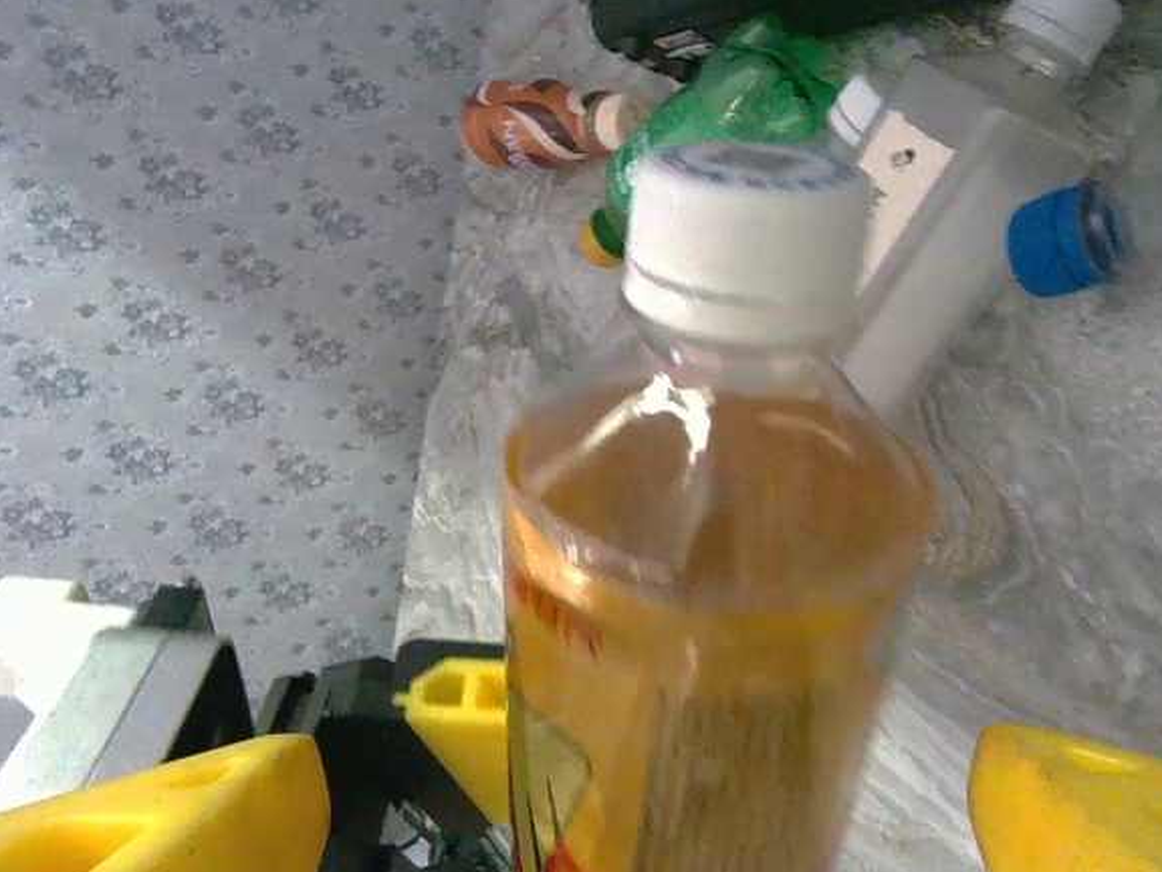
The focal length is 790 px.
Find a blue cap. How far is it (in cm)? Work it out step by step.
Pixel: (1056, 237)
Edge pixels: (1052, 193), (1084, 289)
Size in pixels = √((1084 - 1052)² + (289 - 193)²) = 101 px
Real size ≈ 2.9 cm
Distance from the camera = focal length · real size / size in pixels = 790 · 2.9 / 101 = 22.7 cm
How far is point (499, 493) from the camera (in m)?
0.605
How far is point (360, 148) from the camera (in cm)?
70.6
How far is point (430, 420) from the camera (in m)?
0.732
